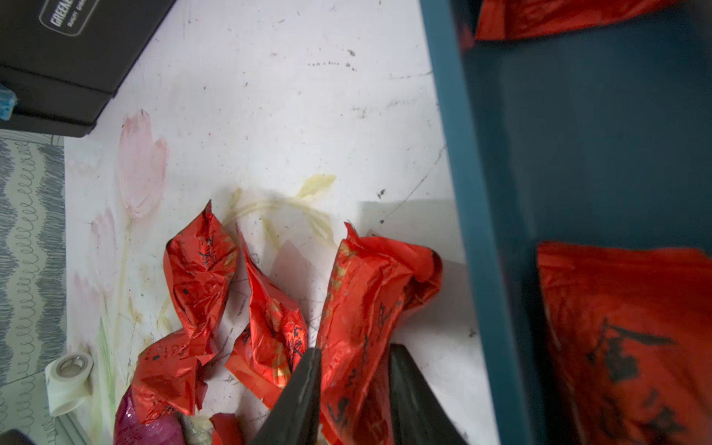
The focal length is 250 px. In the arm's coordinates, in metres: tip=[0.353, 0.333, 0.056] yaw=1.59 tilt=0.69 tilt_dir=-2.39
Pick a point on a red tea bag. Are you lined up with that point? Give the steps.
Red tea bag: at (370, 300)
Where the gripper would land if lowered straight down: (353, 361)
Offset right in the image: about 0.004 m
Offset up in the image: about 0.021 m
Image right, in the arm's axes = (cos(yaw), sin(yaw)) = (cos(1.59), sin(1.59)) = (-0.019, 1.000)
Image up, in the arm's axes = (-sin(yaw), cos(yaw)) = (-1.000, -0.019)
Move = offset right * image right + offset up * image up = 0.004 * (-0.019, 1.000) + 0.021 * (-1.000, -0.019) = (-0.021, 0.004) m
New position = tip + move = (0.353, 0.333) + (-0.021, 0.004) = (0.332, 0.337) m
Length of the move = sqrt((-0.021)^2 + 0.004^2) = 0.021 m
Lined up (within 0.02 m)? 0.021 >= 0.02, so no
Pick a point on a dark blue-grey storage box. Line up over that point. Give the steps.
Dark blue-grey storage box: at (577, 134)
Where the gripper would land if lowered straight down: (353, 361)
Offset right in the image: about 0.074 m
Offset up in the image: about 0.080 m
Image right, in the arm's axes = (cos(yaw), sin(yaw)) = (cos(1.59), sin(1.59)) = (-0.019, 1.000)
Image up, in the arm's axes = (-sin(yaw), cos(yaw)) = (-1.000, -0.019)
Move = offset right * image right + offset up * image up = 0.074 * (-0.019, 1.000) + 0.080 * (-1.000, -0.019) = (-0.081, 0.072) m
New position = tip + move = (0.353, 0.333) + (-0.081, 0.072) = (0.272, 0.405) m
Length of the move = sqrt((-0.081)^2 + 0.072^2) = 0.108 m
Lined up before moving (within 0.02 m)? 0.108 >= 0.02, so no
